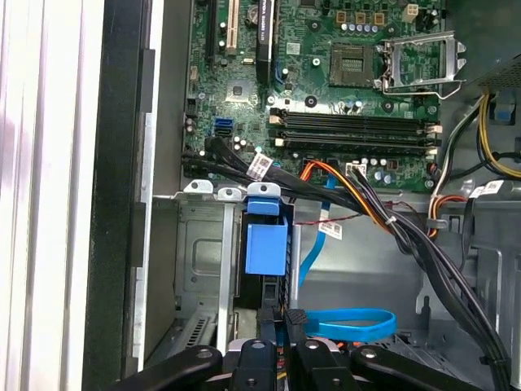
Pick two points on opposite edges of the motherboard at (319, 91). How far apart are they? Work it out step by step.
Real size ≈ 24.2 cm
Edge pixels: (187, 86), (437, 96)
Size in pixels = √((437 - 187)² + (96 - 86)²) = 250 px
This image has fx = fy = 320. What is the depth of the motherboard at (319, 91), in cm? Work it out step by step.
Depth = focal length · real size / size in pixels = 320 · 24.2 / 250 = 31.0 cm
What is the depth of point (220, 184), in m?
0.309
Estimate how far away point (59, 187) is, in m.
0.329
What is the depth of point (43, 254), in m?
0.328
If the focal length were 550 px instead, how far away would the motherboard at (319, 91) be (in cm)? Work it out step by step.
Depth = focal length · real size / size in pixels = 550 · 24.2 / 250 = 53.2 cm
